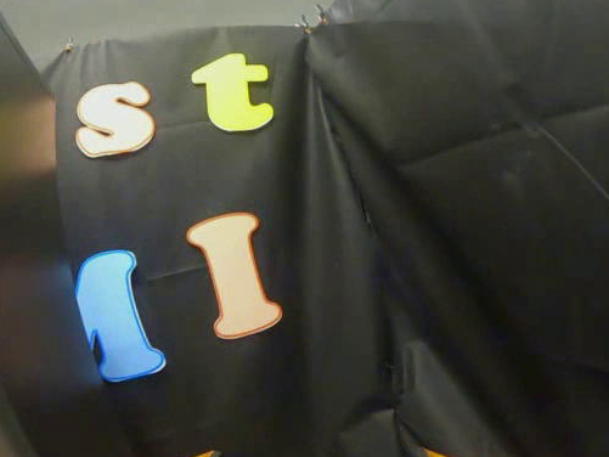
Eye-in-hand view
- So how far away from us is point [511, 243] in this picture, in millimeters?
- 475 millimeters
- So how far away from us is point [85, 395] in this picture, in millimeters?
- 393 millimeters
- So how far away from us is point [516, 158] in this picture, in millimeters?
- 436 millimeters
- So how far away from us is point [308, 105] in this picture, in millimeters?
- 995 millimeters
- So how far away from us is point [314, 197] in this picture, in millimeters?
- 947 millimeters
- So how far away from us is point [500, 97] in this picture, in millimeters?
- 435 millimeters
